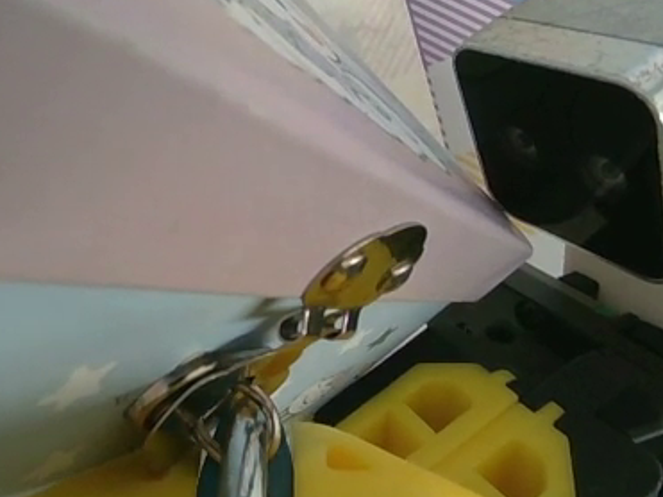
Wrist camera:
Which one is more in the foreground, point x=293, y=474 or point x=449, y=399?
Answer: point x=293, y=474
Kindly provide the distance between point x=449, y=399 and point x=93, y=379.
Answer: 9 centimetres or so.
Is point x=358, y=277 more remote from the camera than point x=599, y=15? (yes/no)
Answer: No.
